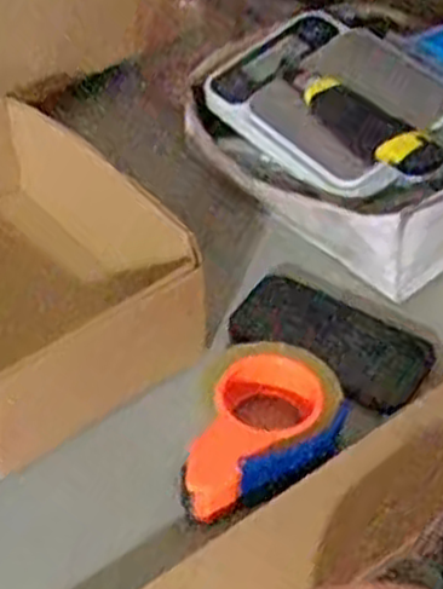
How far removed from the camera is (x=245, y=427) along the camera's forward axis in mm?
665

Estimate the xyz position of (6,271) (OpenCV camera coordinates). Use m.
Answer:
(-0.182, -0.019, 0.766)

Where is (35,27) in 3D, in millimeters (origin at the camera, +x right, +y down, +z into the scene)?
(-231, -327, 1151)

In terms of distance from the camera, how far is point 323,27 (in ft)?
2.997

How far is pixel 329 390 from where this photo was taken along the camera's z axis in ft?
2.299

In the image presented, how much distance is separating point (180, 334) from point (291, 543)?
19.2 centimetres

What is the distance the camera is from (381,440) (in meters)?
0.667

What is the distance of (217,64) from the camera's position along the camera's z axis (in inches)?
37.40

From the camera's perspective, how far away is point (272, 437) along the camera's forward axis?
66.2 cm

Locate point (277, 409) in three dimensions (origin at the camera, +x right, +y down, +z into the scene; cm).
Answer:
(4.3, 8.9, 70.5)

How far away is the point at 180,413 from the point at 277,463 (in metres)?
0.110

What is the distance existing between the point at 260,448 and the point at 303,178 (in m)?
0.259

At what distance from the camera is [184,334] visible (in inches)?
28.56

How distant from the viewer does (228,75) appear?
2.955 ft

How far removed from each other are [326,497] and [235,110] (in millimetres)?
393

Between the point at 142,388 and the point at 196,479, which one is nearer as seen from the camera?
the point at 196,479

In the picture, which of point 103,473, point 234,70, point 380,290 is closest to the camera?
point 103,473

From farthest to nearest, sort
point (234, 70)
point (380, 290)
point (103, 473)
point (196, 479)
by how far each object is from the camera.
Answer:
point (234, 70) > point (380, 290) > point (103, 473) > point (196, 479)

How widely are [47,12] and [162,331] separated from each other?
58.5 centimetres

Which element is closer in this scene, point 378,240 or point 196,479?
point 196,479

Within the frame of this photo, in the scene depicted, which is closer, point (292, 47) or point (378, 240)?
point (378, 240)

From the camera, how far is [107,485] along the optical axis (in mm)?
724

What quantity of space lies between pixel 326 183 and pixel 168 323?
0.187 m
